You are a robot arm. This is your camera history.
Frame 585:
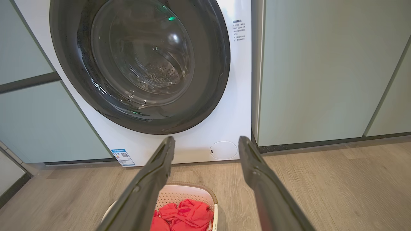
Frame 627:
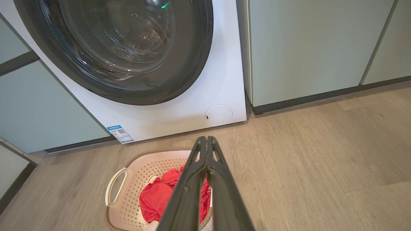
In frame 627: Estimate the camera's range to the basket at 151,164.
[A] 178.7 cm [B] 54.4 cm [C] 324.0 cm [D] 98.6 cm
[B]
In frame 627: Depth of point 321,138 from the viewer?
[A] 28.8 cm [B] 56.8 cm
[B]
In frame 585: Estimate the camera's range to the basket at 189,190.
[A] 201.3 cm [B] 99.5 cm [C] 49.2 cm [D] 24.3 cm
[C]
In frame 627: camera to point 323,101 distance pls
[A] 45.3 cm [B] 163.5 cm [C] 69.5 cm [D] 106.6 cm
[C]
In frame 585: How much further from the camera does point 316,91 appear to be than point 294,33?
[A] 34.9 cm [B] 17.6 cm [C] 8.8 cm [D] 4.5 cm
[C]
